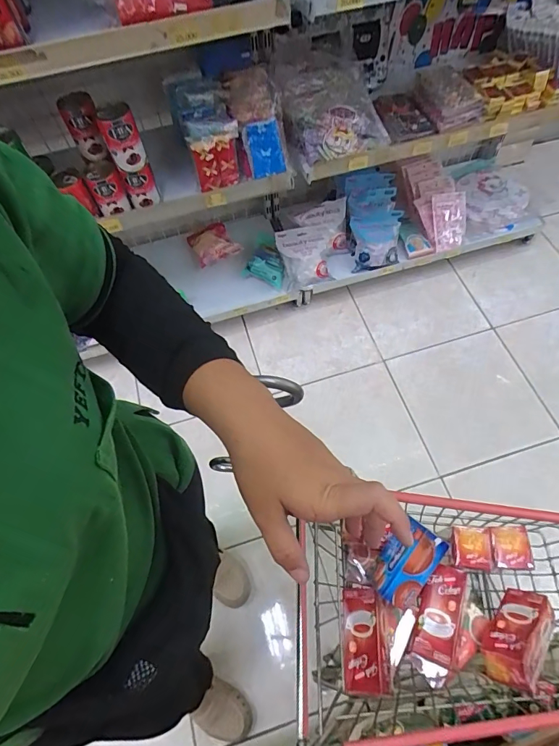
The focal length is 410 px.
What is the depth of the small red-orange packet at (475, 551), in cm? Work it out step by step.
Endpoints: (472, 527), (472, 570)
True size ≈ 7.0 cm
Size in pixels = 570 - 527 = 43 px
Depth = focal length × true size / size in pixels = 410 × 7.0 / 43 = 66.7 cm
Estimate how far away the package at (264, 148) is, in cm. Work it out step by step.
Endpoints: (258, 121), (269, 176)
True size ≈ 13.9 cm
Size in pixels = √((269 - 258)² + (176 - 121)²) = 56 px
Depth = focal length × true size / size in pixels = 410 × 13.9 / 56 = 101.8 cm
